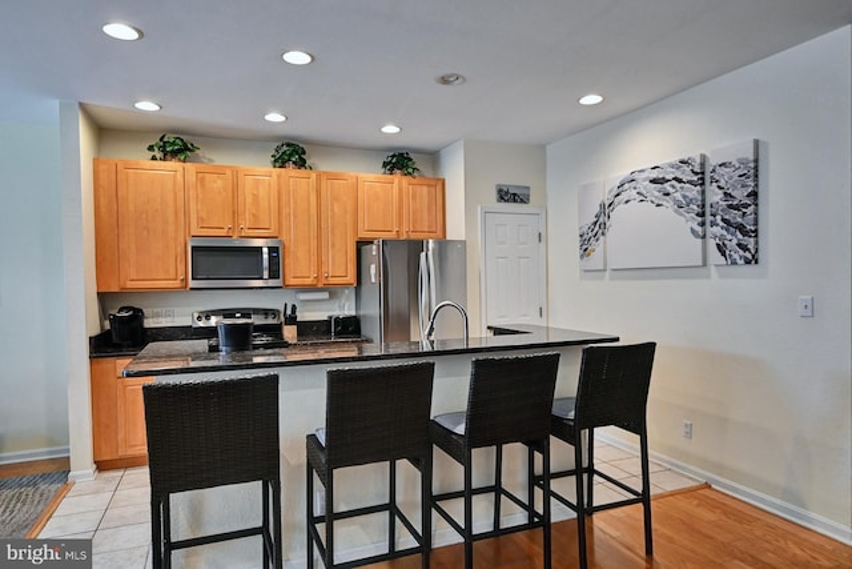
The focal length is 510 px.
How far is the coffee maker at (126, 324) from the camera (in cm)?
394.1
